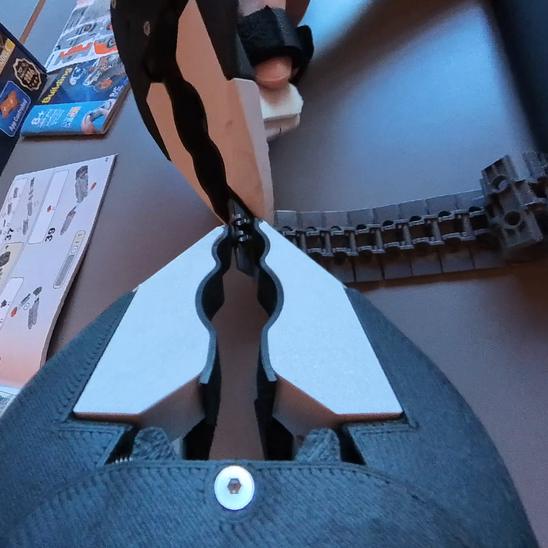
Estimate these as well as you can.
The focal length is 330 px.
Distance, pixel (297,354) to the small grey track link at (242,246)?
approx. 0.073 meters
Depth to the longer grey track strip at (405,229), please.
approx. 0.154 meters
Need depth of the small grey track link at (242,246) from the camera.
approx. 0.141 meters
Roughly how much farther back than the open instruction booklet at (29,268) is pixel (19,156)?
approx. 0.070 meters
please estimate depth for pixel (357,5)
approx. 0.231 meters
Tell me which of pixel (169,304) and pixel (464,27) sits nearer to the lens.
pixel (169,304)
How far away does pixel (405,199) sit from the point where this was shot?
approx. 0.172 meters
